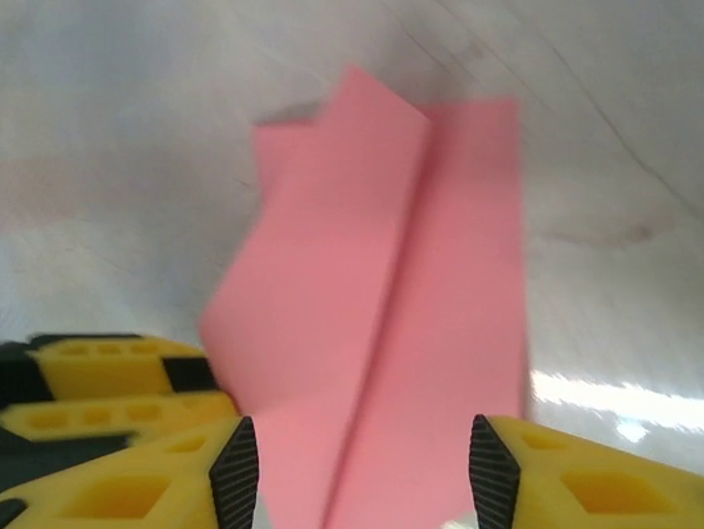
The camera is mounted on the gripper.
Is the surface at <461, 273> located more distant from the camera compared to the surface at <366, 394>? (Y/N)
N.
Is the plane near <387, 324> located more distant from the camera compared to the surface at <596, 328>? (Y/N)
Y.
Is the surface at <650, 206> located more distant from the camera compared to the surface at <20, 442>? (Y/N)
N.
Is the surface at <283, 311> located more distant from the camera compared to the surface at <581, 138>? (Y/N)
Y.
How far is the surface at <283, 311> located from the plane near <387, 324> (centimeters)? Roughly is fine. Answer in a sentence.
I get 3cm.
